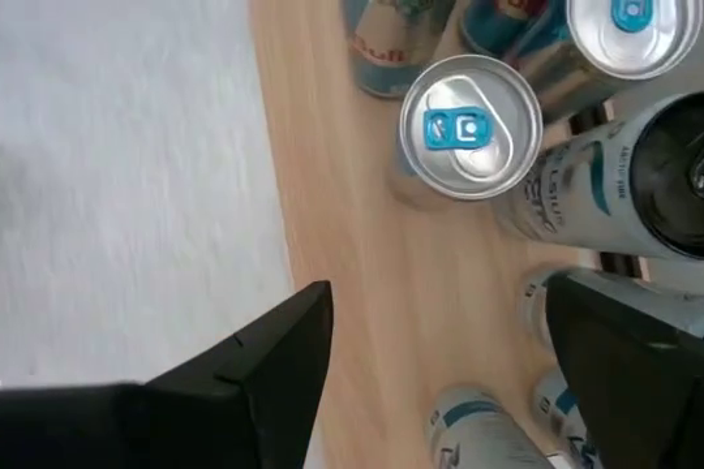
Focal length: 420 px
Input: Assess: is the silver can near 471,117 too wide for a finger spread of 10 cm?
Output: nope
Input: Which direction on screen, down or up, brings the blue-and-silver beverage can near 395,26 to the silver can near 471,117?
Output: down
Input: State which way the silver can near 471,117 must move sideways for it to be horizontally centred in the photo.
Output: left
